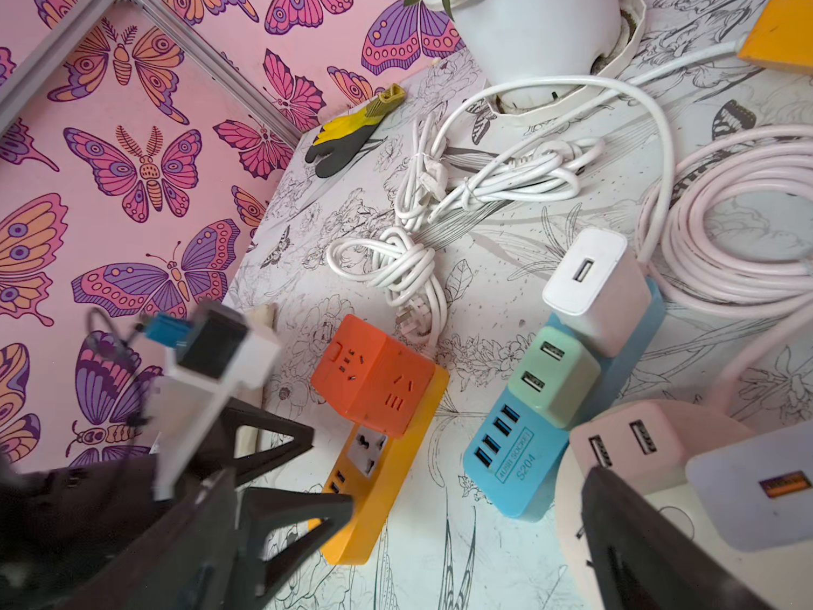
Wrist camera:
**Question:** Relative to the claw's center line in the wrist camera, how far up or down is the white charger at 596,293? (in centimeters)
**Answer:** Target offset 0.6cm up.

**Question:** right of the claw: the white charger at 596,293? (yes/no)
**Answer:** Yes

